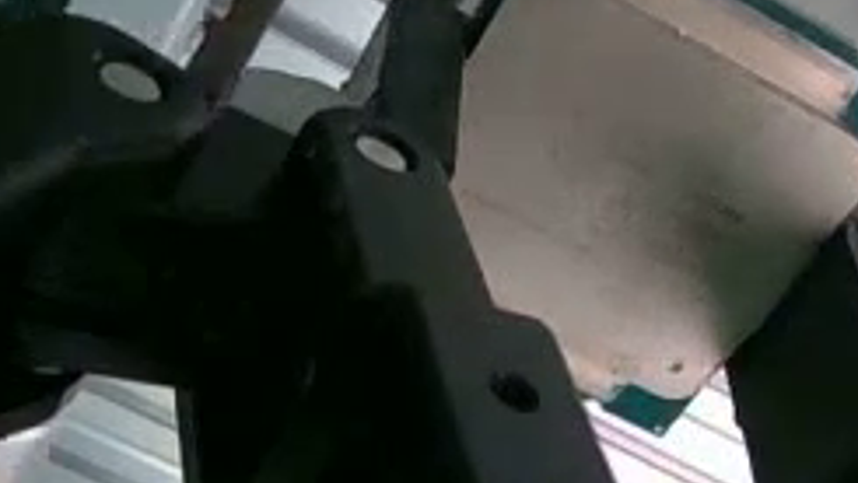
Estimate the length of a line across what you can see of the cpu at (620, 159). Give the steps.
Actual size ≈ 4.1 cm
Edges: (467, 65), (801, 270)
Size in pixels = sqrt((801 - 467)^2 + (270 - 65)^2) = 392 px
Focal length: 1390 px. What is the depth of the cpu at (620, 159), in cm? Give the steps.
Depth = focal length * actual size / size in pixels = 1390 * 4.1 / 392 = 14.5 cm
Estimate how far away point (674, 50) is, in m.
0.133
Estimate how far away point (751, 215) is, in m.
0.143
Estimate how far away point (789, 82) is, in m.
0.136
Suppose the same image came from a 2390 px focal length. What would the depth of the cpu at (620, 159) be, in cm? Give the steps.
Depth = focal length * actual size / size in pixels = 2390 * 4.1 / 392 = 25.0 cm
